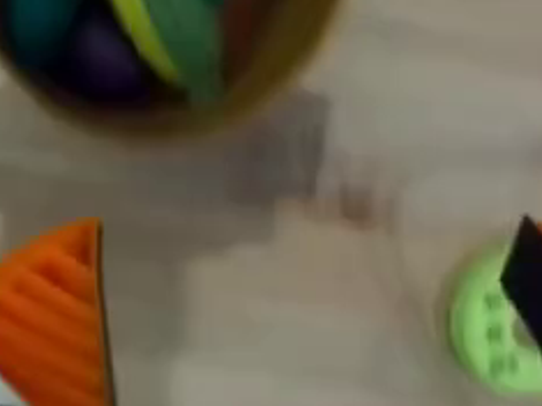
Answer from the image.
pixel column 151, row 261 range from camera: 42 centimeters
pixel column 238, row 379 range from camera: 44 centimeters
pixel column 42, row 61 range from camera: 32 centimeters
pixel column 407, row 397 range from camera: 48 centimeters
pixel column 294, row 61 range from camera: 32 centimeters
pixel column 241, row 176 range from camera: 43 centimeters
